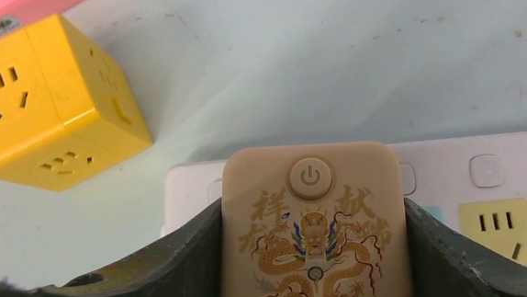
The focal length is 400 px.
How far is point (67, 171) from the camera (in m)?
0.20
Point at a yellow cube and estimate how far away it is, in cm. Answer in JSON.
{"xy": [42, 101], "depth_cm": 17.3}
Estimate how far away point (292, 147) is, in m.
0.12
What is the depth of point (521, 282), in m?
0.07
